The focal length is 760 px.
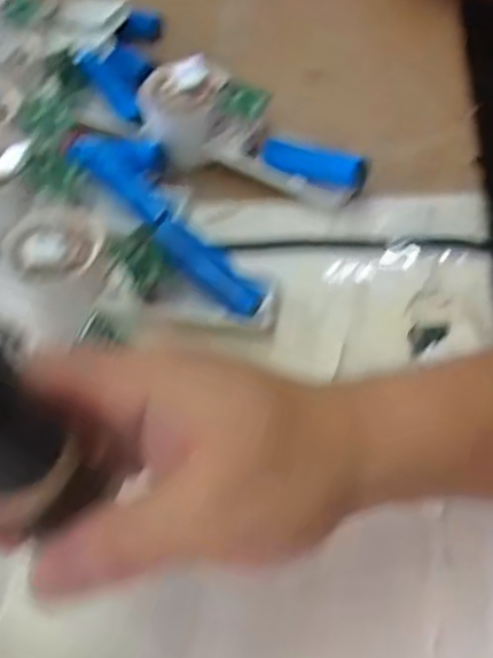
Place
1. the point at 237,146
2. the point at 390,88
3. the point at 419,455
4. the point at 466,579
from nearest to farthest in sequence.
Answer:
the point at 419,455, the point at 466,579, the point at 237,146, the point at 390,88

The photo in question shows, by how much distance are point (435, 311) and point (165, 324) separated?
0.152 metres

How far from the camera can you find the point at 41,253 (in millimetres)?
427

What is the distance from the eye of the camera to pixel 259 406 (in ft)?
0.829

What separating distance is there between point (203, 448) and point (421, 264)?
0.238 m

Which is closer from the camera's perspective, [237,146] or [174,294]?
[174,294]

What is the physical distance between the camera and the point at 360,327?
1.390ft

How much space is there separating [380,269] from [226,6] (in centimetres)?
35.8

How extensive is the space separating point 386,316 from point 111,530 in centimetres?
22.6

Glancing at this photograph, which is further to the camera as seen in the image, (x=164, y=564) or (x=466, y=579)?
(x=466, y=579)

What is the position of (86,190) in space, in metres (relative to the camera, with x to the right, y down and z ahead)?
(-0.103, -0.090, 0.485)

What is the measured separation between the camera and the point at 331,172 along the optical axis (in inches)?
18.38

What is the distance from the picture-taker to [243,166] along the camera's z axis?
49.9 centimetres

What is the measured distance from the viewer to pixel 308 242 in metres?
0.464

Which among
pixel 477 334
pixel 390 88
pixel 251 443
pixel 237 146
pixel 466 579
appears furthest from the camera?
pixel 390 88

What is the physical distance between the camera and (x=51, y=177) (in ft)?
1.562

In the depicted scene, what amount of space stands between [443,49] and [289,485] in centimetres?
41.6

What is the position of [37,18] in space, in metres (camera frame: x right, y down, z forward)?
(-0.177, -0.262, 0.623)

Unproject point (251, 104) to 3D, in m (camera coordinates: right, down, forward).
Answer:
(0.003, -0.146, 0.481)

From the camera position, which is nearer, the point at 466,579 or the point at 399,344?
the point at 466,579

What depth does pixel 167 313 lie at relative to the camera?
0.430 meters

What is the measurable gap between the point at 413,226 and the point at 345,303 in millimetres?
68

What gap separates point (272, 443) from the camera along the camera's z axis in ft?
0.809
